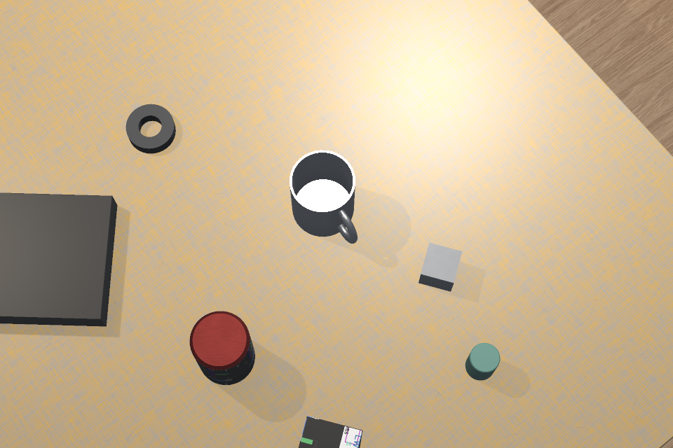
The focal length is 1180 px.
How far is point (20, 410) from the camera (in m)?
1.531
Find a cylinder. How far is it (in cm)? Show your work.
Position in the image: (482, 361)
Edges: (469, 353), (495, 370)
Apparent size = sqrt((495 - 469)^2 + (370 - 353)^2) = 31 px
True size ≈ 3.8 cm
Distance from the camera = focal length * true size / apparent size = 1180 * 3.8 / 31 = 144.6 cm
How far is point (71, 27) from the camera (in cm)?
170.2
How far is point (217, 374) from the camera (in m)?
1.471
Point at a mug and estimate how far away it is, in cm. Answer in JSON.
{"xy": [324, 191], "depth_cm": 162.1}
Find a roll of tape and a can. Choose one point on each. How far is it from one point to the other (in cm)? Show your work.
Roll of tape: pixel (147, 116), depth ≈ 164.1 cm
Can: pixel (222, 347), depth ≈ 144.5 cm
Offset in the image plane ≈ 32.4 cm
Depth offset = 164.1 - 144.5 = 19.6 cm
Distance = sqrt(offset in the image plane^2 + depth offset^2) = sqrt(32.4^2 + 19.6^2) = 37.9 cm
